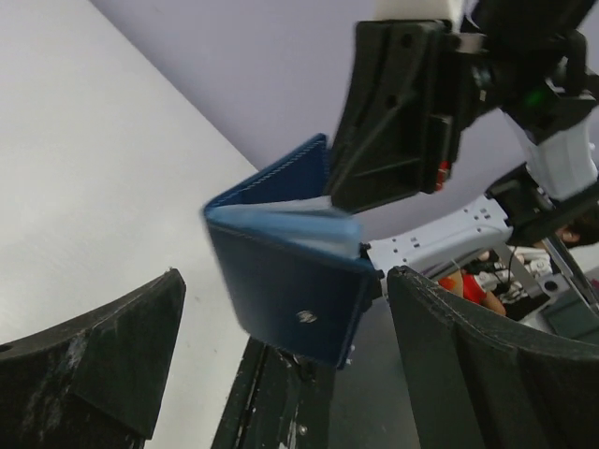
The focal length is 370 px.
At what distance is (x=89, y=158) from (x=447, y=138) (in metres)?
0.42

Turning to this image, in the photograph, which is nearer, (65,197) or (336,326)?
(336,326)

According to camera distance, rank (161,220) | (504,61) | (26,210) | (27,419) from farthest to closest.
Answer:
(161,220)
(26,210)
(504,61)
(27,419)

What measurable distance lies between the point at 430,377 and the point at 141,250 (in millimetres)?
395

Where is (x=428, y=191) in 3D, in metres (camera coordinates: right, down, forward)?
(0.082, -0.025, 0.238)

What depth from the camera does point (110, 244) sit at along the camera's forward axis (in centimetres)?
39.8

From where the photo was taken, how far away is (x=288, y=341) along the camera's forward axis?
0.18 m

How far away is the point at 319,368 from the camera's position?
0.55m

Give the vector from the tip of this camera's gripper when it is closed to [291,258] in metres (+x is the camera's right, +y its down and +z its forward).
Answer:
(0.002, -0.007, 0.000)

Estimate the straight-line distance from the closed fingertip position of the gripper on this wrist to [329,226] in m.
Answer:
0.03

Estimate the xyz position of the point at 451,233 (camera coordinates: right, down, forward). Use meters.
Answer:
(0.206, 0.006, 0.504)

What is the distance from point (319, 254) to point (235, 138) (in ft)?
2.24

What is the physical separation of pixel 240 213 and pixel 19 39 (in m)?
0.52

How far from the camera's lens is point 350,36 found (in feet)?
2.15

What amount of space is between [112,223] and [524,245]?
21.05 inches

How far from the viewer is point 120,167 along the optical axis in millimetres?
477

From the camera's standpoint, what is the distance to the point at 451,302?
0.329 ft

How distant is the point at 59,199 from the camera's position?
382 mm

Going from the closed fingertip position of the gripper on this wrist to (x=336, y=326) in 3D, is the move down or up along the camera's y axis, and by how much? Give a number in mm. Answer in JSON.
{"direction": "down", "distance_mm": 24}

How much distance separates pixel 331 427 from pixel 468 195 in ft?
1.76

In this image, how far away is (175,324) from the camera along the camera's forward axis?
13.8cm

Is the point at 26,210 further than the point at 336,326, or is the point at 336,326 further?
the point at 26,210

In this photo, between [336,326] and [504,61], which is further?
[504,61]

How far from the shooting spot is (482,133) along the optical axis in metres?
0.70

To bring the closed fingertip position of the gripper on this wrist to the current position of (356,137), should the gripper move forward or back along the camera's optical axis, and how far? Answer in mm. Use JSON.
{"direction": "forward", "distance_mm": 65}

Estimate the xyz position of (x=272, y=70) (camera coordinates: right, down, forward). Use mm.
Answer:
(-56, -304, 701)

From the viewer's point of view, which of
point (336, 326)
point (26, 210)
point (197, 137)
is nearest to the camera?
point (336, 326)
